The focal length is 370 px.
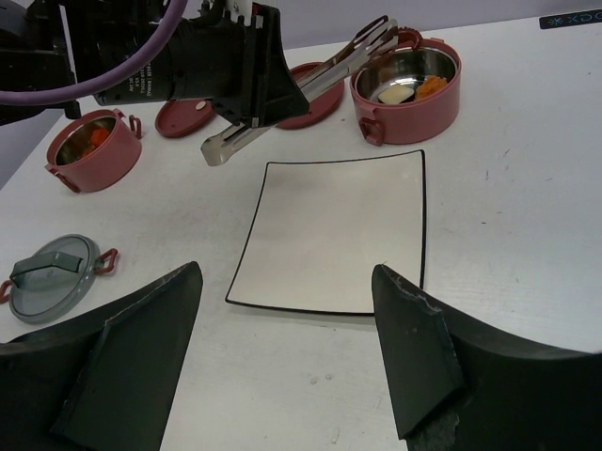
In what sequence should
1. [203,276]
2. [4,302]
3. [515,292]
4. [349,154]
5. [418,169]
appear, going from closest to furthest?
[515,292] < [418,169] < [203,276] < [349,154] < [4,302]

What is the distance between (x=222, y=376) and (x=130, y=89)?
0.29m

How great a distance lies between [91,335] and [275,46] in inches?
11.83

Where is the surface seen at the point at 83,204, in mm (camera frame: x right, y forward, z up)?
(-386, 646, 47)

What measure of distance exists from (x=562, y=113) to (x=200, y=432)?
1.844 feet

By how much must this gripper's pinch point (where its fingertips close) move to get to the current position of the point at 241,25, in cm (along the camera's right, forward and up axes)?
(-4.1, 13.6, 17.7)

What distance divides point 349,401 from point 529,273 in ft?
0.71

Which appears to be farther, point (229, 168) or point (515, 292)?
point (229, 168)

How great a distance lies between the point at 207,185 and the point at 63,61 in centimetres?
35.5

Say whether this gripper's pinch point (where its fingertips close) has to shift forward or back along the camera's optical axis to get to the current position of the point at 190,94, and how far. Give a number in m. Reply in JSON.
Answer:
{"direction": "forward", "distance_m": 0.145}

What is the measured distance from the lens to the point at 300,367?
0.38 metres

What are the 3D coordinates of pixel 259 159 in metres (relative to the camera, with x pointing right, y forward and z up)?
(-0.066, 0.575, 0.112)

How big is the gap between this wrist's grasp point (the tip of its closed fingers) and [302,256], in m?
0.29

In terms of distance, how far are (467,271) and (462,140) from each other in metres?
0.19

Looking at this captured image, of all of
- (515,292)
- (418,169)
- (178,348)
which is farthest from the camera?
(418,169)

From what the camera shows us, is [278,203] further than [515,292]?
Yes

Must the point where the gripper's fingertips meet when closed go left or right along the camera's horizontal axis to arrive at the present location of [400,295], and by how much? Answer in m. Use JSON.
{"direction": "right", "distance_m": 0.036}

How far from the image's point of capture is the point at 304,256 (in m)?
0.44

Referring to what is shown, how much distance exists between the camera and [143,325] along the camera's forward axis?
0.10 metres

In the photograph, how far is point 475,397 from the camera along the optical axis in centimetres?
6.3

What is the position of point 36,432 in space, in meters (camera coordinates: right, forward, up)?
(-0.045, 0.062, -0.034)

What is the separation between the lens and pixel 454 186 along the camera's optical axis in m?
0.44

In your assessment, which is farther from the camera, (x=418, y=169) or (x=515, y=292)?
(x=418, y=169)

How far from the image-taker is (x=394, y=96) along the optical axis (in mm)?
516

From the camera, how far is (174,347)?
0.389 feet

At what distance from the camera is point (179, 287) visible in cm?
12.3

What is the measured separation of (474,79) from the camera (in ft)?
1.75
